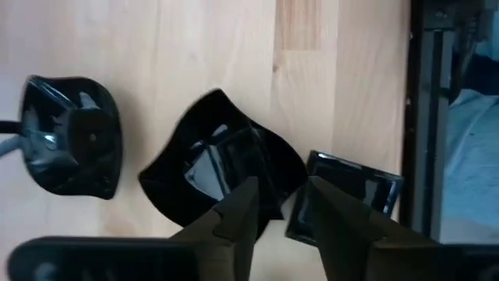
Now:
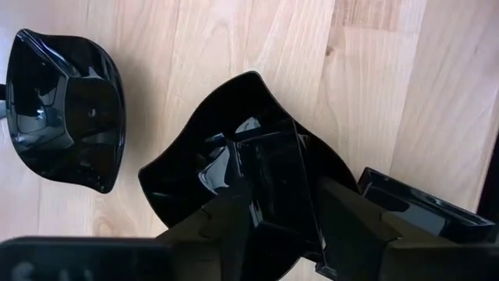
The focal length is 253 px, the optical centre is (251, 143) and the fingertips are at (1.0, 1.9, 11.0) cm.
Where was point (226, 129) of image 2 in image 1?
[204, 135]
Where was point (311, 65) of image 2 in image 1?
[263, 80]
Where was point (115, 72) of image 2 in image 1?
[111, 100]
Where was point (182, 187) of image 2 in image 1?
[173, 187]
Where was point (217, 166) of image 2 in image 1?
[199, 166]
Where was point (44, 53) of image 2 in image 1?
[50, 93]
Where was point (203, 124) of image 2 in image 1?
[185, 134]
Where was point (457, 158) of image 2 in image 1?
[379, 135]
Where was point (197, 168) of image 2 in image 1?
[183, 171]
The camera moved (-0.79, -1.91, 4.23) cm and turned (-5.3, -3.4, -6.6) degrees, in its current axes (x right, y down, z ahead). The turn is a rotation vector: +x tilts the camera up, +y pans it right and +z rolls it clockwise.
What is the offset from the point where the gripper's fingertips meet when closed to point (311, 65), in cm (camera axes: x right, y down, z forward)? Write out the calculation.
In image 1: (263, 80)
Lens distortion: small
Without the rotation = (263, 80) rotated by (5.3, 3.4, 6.6) degrees = (287, 57)
Disparity in x = 287 - 311 = -24 px
Pixels from centre = 287 - 251 = 36 px
Depth = (focal length × move right - pixels from centre × move ahead) / disparity = (253 × (-0.79) - 36 × 4.23) / (-24) = (-199.87 - 152.28) / (-24) = -352.15 / (-24) = 14.7 cm
Right of the camera = (x - centre x) × depth / focal length = (311 - 251) × 14.7 / 253 = 3.5 cm
Down from the camera = (y - centre y) × depth / focal length = (65 - 143) × 14.7 / 253 = -4.5 cm
Offset = (right, down, depth) - fingertips = (3.5, -4.5, 14.7) - (1.0, 1.9, 11.0) = (2.5, -6.4, 3.7) cm
Would the fingertips close on that exact spot? no
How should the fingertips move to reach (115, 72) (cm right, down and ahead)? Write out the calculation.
In image 1: (111, 100)
Lens distortion: small
Without the rotation = (111, 100) rotated by (5.3, 3.4, 6.6) degrees = (134, 62)
Disparity in x = 134 - 115 = 19 px
Pixels from centre = 134 - 251 = -117 px
Depth = (focal length × move right - pixels from centre × move ahead) / disparity = (253 × (-0.79) - (-117) × 4.23) / 19 = (-199.87 - (-494.91)) / 19 = 295.04 / 19 = 15.5 cm
Right of the camera ≈ -8.5 cm
Down from the camera ≈ -4.4 cm
Offset = (right, down, depth) - fingertips = (-8.5, -4.4, 15.5) - (1.0, 1.9, 11.0) = (-9.5, -6.3, 4.5) cm
Would the fingertips close on that exact spot? no
